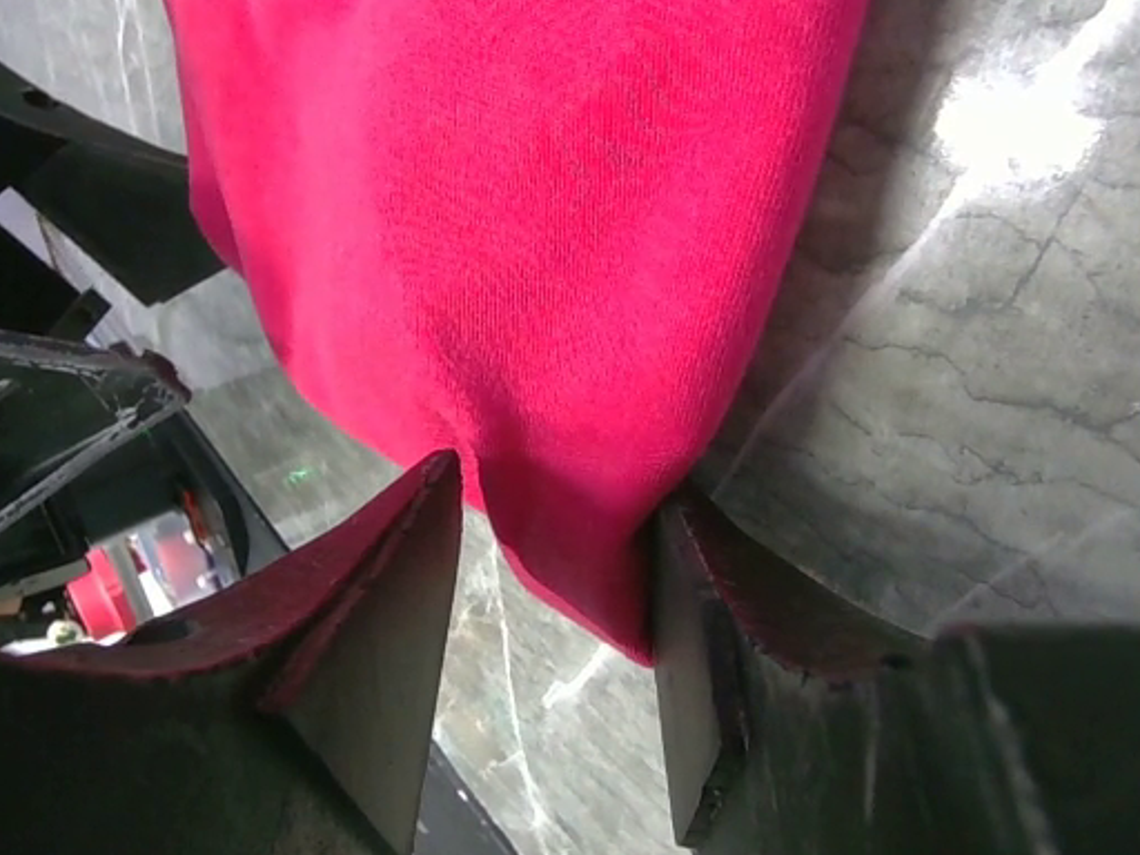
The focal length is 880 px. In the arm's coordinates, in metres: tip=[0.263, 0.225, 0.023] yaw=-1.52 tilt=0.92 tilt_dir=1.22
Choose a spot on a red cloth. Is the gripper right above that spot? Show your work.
Red cloth: at (510, 79)
Spot straight below the gripper: (550, 471)
Offset right in the image ~ 0.000 m
Offset up in the image ~ 0.067 m
Image right, in the arm's axes = (cos(yaw), sin(yaw)) = (cos(-1.52), sin(-1.52)) = (0.051, -0.999)
Image up, in the arm's axes = (-sin(yaw), cos(yaw)) = (0.999, 0.051)
Move = offset right * image right + offset up * image up = 0.000 * (0.051, -0.999) + 0.067 * (0.999, 0.051) = (0.067, 0.003) m
Goal = tip + move = (0.263, 0.225) + (0.067, 0.003) = (0.330, 0.228) m
Distance to move = sqrt(0.067**2 + 0.003**2) = 0.067 m
Lined up (within 0.02 m)? 0.067 >= 0.02, so no
